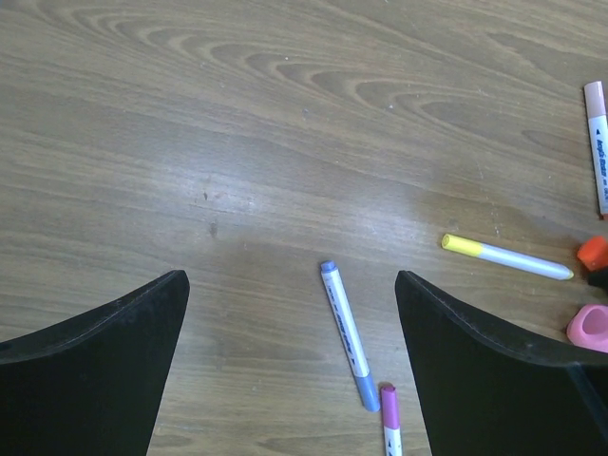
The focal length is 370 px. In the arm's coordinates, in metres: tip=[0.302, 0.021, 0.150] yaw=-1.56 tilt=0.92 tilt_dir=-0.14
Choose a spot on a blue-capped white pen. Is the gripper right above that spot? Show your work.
Blue-capped white pen: pixel (330, 275)
Going straight down, the gripper lands at: (264, 262)
Gap right in the picture ≈ 0.049 m
Gap up in the picture ≈ -0.010 m
Picture right, in the arm's axes = (cos(yaw), sin(yaw)) = (cos(-1.56), sin(-1.56)) = (0.011, -1.000)
Picture up, in the arm's axes = (-sin(yaw), cos(yaw)) = (1.000, 0.011)
Move = gap right × picture right + gap up × picture up = 0.049 × (0.011, -1.000) + (-0.010) × (1.000, 0.011) = (-0.009, -0.049) m
Target = tip + move = (0.302, 0.021) + (-0.009, -0.049) = (0.293, -0.028) m
Distance to move = √((-0.009)² + (-0.049)²) = 0.050 m
Lined up (within 0.02 m)? 0.050 ≥ 0.02, so no
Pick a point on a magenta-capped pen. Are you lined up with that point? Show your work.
Magenta-capped pen: pixel (387, 391)
Going straight down, the gripper lands at: (264, 262)
Gap right in the picture ≈ 0.097 m
Gap up in the picture ≈ -0.104 m
Picture right, in the arm's axes = (cos(yaw), sin(yaw)) = (cos(-1.56), sin(-1.56)) = (0.011, -1.000)
Picture up, in the arm's axes = (-sin(yaw), cos(yaw)) = (1.000, 0.011)
Move = gap right × picture right + gap up × picture up = 0.097 × (0.011, -1.000) + (-0.104) × (1.000, 0.011) = (-0.103, -0.098) m
Target = tip + move = (0.302, 0.021) + (-0.103, -0.098) = (0.199, -0.077) m
Distance to move = √((-0.103)² + (-0.098)²) = 0.142 m
Lined up (within 0.02 m)? 0.142 ≥ 0.02, so no
